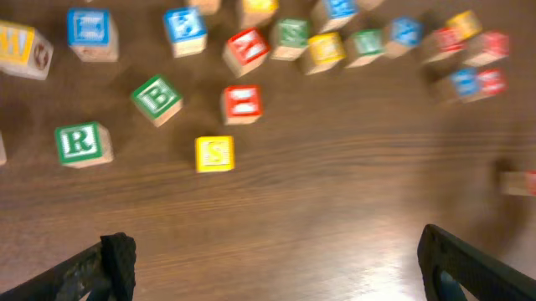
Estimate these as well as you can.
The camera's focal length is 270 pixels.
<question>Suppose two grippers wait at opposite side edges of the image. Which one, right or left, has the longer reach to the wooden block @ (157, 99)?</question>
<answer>right</answer>
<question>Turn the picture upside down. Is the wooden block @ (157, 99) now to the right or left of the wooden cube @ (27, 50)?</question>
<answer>left</answer>
